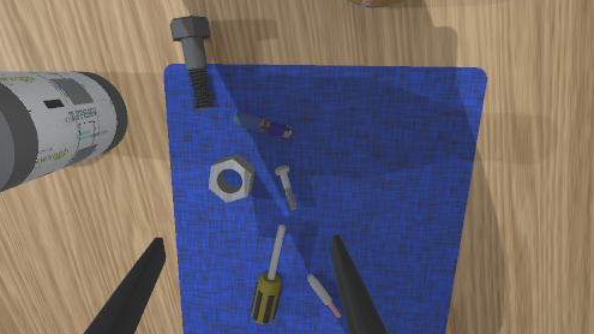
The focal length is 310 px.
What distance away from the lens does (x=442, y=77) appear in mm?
228

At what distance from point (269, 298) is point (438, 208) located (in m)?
0.16

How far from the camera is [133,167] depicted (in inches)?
10.41

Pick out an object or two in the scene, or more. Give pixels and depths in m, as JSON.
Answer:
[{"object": "bolt", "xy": [286, 185], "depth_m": 0.251}, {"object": "bottle", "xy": [3, 127], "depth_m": 0.151}, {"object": "battery", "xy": [262, 125], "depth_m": 0.236}, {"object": "nut", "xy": [227, 188], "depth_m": 0.255}, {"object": "plug", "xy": [322, 293], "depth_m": 0.280}, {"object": "screwdriver", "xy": [269, 287], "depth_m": 0.266}]

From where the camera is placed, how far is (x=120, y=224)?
282 mm

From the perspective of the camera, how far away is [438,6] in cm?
21.4

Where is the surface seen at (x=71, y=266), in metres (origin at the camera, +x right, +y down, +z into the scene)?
(-0.217, 0.094, 0.299)

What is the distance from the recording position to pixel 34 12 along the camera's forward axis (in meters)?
0.23

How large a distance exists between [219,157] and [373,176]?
0.415ft

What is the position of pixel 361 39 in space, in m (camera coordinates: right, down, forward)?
(0.047, -0.093, 0.223)

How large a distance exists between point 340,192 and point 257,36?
0.14m

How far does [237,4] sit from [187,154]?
12.4cm

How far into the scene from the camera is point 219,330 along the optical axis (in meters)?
0.31

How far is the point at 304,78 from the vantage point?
0.23 metres

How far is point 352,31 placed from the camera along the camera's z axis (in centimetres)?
22.2
